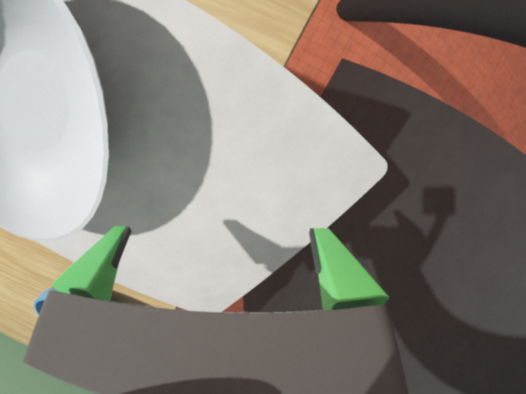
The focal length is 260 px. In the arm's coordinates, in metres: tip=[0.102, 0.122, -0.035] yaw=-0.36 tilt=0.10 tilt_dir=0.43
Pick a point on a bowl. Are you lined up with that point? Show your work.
Bowl: at (49, 122)
Spot straight below the gripper: (220, 168)
Offset right in the picture: about -0.125 m
Offset up in the picture: about 0.051 m
Picture right, in the arm's axes = (cos(yaw), sin(yaw)) = (cos(-0.36), sin(-0.36)) = (0.936, -0.352)
Picture up, in the arm's axes = (-sin(yaw), cos(yaw)) = (0.352, 0.936)
Move = offset right * picture right + offset up * picture up = -0.125 * (0.936, -0.352) + 0.051 * (0.352, 0.936) = (-0.099, 0.092) m
Target = tip + move = (0.102, 0.122) + (-0.099, 0.092) = (0.003, 0.214) m
Length of the move = sqrt((-0.099)^2 + 0.092^2) = 0.135 m
Lined up (within 0.02 m)? 0.135 >= 0.02, so no
